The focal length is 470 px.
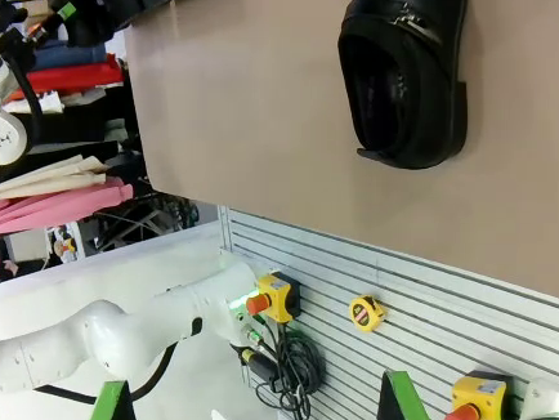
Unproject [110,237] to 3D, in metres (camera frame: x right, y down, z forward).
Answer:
(-1.402, 0.216, 3.687)

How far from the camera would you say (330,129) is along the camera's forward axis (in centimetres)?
55.4

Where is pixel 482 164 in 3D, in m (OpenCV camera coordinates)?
(0.185, -0.044, 0.397)

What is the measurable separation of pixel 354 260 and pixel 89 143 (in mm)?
1442

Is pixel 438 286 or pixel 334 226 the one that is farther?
pixel 438 286

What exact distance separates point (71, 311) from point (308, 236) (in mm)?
1424

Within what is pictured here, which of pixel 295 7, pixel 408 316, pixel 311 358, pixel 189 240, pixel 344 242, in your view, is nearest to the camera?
pixel 295 7

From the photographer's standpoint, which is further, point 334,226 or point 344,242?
point 344,242

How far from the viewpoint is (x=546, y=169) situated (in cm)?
34.5

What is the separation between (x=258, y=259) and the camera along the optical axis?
1042 mm

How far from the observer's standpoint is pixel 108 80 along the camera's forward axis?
1841 mm

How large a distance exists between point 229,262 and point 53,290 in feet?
3.647

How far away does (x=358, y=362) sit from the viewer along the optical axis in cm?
83.4

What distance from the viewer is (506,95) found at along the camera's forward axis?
0.359 m

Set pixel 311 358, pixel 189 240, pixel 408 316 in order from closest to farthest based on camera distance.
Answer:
pixel 408 316 < pixel 311 358 < pixel 189 240

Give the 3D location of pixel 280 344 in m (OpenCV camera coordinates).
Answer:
(0.003, 0.293, 0.988)

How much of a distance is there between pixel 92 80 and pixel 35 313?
101.7 cm

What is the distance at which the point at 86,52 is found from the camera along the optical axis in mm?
1728

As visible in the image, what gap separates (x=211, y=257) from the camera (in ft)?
7.494

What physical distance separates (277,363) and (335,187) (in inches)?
22.85

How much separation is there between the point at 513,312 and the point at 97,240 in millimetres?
3567

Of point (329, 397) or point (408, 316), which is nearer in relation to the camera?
point (408, 316)

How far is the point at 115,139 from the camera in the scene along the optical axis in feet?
6.207
